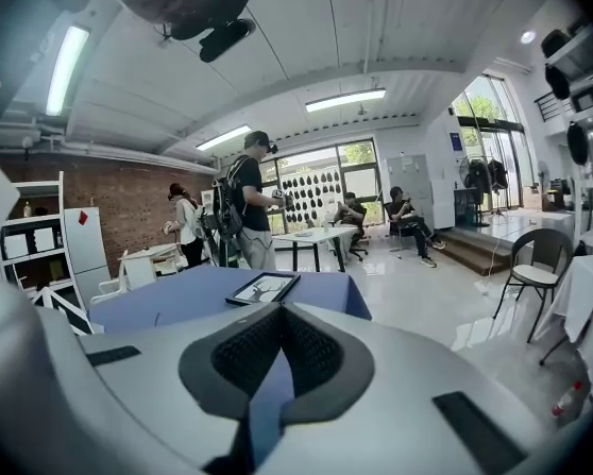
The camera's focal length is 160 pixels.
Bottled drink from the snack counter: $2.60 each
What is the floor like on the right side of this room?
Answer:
It is a pale, glossy floor that reflects the light.
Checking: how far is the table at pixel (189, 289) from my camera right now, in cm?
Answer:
About 52 cm
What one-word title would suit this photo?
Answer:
Workshop
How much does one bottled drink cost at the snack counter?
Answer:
$2.60 each
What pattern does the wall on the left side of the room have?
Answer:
It has a reddish-brown brick pattern.
